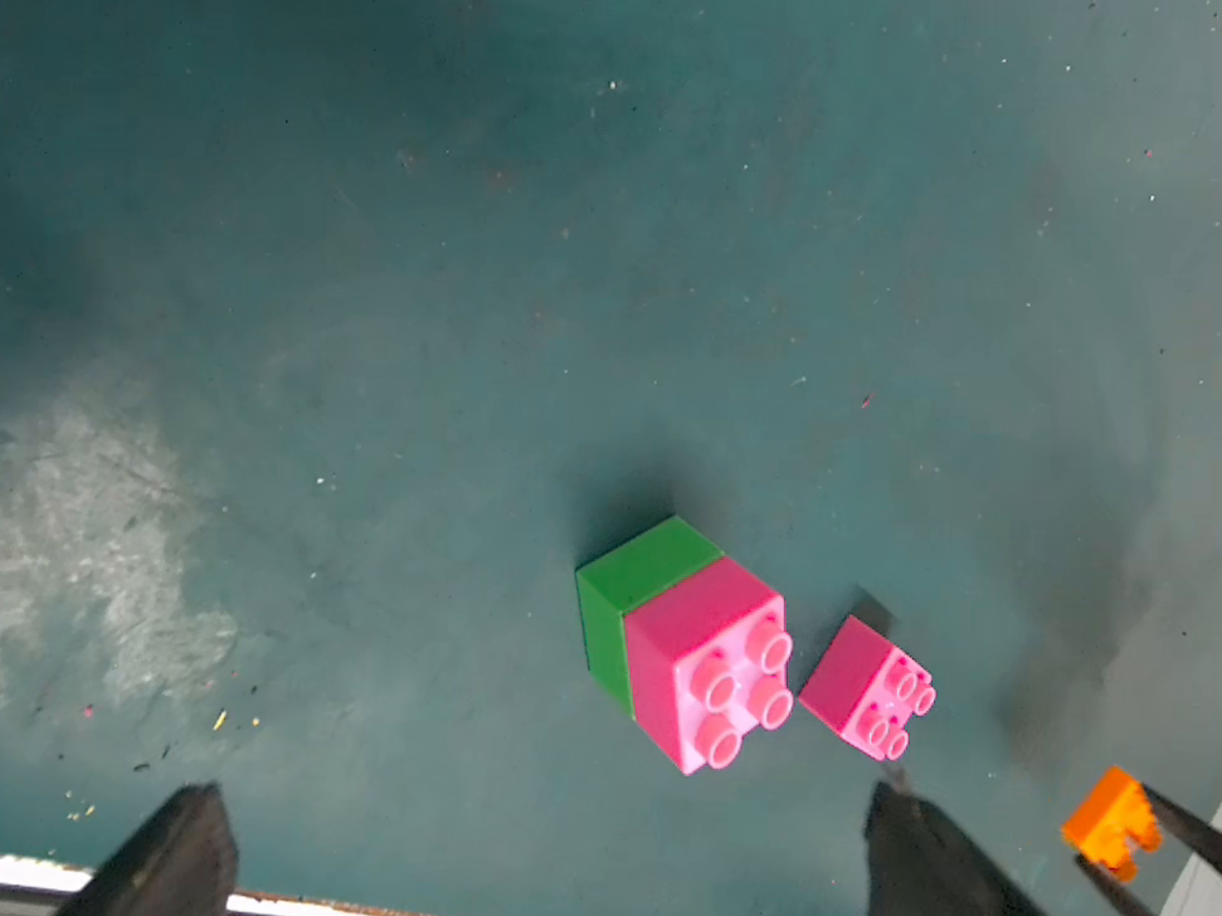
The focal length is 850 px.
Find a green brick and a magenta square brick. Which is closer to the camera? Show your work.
Green brick: at (622, 580), depth ≈ 20.0 cm
Magenta square brick: at (865, 695), depth ≈ 26.8 cm
Depths: 20.0 < 26.8
Closer to the camera: green brick
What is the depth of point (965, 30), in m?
0.228
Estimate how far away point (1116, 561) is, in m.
0.391
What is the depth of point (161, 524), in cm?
15.0
